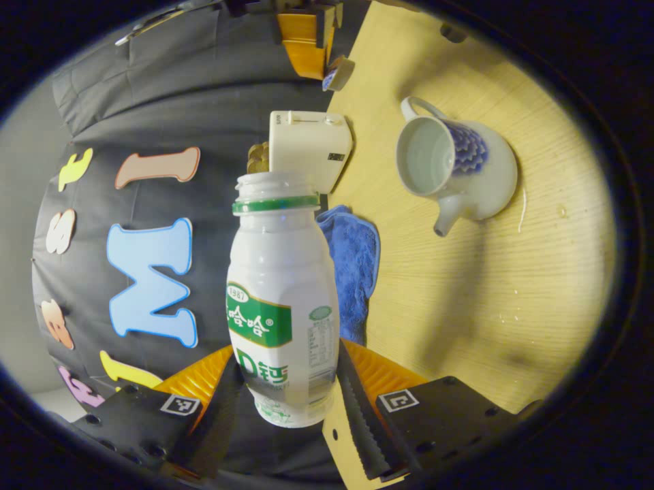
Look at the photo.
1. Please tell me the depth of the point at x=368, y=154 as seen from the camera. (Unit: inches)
About 13.7in.
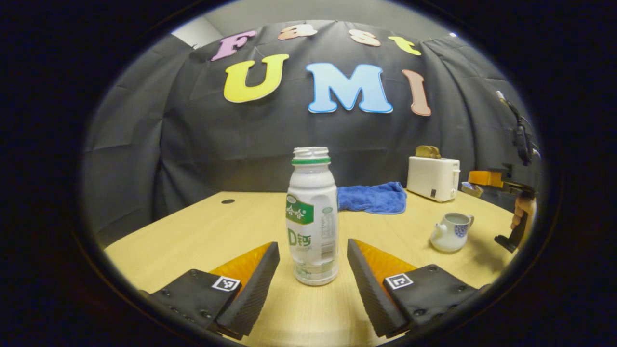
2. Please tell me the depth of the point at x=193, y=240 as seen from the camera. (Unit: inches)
About 10.5in.
